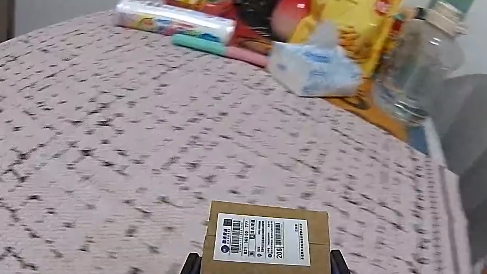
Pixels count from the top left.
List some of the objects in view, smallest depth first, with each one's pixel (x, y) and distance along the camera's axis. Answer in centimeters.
- white tissue pack: [317, 67]; 44.8 cm
- clear plastic bottle: [407, 85]; 52.1 cm

